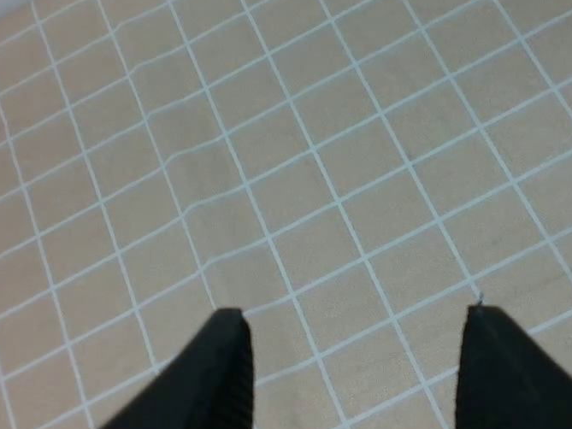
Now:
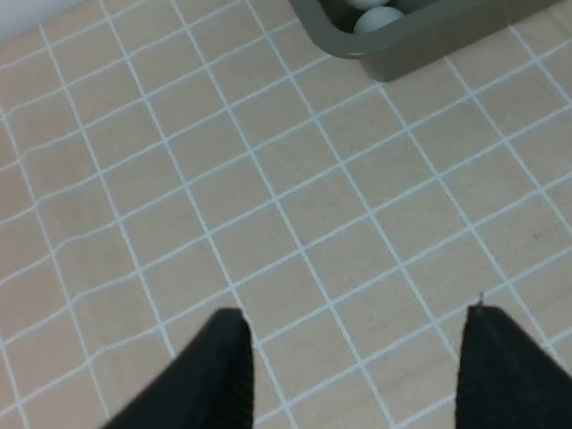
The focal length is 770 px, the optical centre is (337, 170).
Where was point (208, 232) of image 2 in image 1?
[313, 147]
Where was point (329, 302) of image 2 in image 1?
[437, 218]
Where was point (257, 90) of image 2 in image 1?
[362, 0]
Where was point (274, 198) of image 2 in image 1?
[380, 113]
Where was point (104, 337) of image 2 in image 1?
[214, 248]
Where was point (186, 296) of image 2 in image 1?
[293, 209]
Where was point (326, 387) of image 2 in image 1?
[434, 302]
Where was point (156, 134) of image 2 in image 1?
[260, 48]
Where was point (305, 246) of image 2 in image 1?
[412, 161]
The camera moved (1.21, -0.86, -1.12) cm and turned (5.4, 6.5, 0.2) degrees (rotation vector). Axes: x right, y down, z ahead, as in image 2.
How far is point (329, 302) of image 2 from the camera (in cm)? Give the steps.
Match in image 1: (437, 218)
Lens distortion: small
Without the rotation = (437, 218) rotated by (-5.4, -6.5, -0.2) degrees = (350, 291)
Parallax in x = 350 − 329 = 21 px
Pixels from centre = 350 − 337 = 13 px
Depth = (focal length × move right − pixels from centre × move ahead) ÷ parallax = (770 × 1.21 − 13 × (-1.12)) ÷ 21 = (931.7 − (-14.56)) ÷ 21 = 946.26 ÷ 21 = 45.1 cm
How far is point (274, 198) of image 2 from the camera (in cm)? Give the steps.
Match in image 1: (380, 113)
Lens distortion: small
Without the rotation = (380, 113) rotated by (-5.4, -6.5, -0.2) degrees = (292, 186)
Parallax in x = 292 − 274 = 18 px
Pixels from centre = 292 − 337 = -45 px
Depth = (focal length × move right − pixels from centre × move ahead) ÷ parallax = (770 × 1.21 − (-45) × (-1.12)) ÷ 18 = (931.7 − 50.4) ÷ 18 = 881.3 ÷ 18 = 49.0 cm
